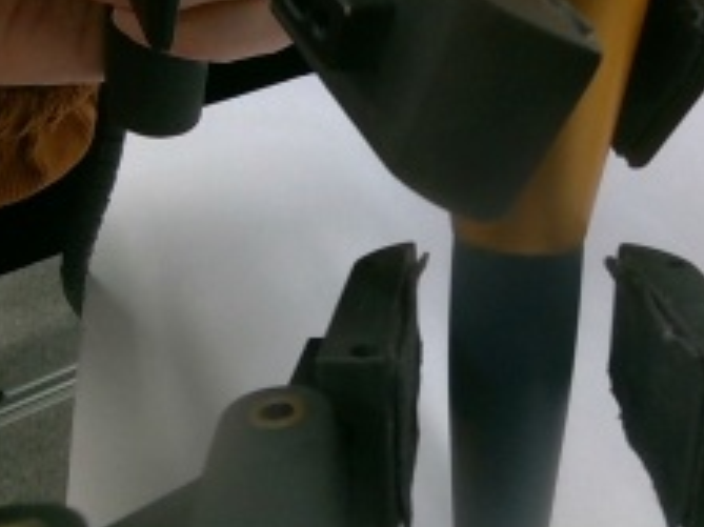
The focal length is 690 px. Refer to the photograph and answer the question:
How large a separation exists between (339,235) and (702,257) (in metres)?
0.150

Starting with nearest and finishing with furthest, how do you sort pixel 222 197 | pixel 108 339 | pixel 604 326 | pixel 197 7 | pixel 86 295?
1. pixel 197 7
2. pixel 604 326
3. pixel 108 339
4. pixel 86 295
5. pixel 222 197

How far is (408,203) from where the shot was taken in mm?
309

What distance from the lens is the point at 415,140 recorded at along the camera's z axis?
0.228ft

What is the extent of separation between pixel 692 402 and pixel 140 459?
20.5 centimetres

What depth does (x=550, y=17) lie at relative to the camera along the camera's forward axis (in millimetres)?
58

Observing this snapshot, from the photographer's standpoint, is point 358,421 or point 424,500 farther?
point 424,500

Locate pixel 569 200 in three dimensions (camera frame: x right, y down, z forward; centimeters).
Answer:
(2.5, -0.7, 7.6)

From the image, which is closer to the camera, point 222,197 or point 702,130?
point 702,130

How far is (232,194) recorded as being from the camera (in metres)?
0.358

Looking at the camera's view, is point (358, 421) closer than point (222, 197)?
Yes

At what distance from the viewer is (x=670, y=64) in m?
0.077

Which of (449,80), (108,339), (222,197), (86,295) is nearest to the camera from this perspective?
(449,80)

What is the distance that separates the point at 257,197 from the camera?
0.350 meters

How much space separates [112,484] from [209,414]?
36 millimetres

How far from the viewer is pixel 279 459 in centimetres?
6.5

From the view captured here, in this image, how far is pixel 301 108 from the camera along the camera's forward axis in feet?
1.374

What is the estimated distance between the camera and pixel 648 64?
0.080 meters

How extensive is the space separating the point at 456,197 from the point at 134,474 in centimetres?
19.5

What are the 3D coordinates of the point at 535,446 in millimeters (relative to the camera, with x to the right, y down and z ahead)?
(26, 26, 94)

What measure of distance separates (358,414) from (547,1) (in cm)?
4.6

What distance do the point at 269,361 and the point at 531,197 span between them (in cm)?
19.2

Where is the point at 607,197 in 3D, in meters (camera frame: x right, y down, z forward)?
(0.108, -0.028, 0.276)
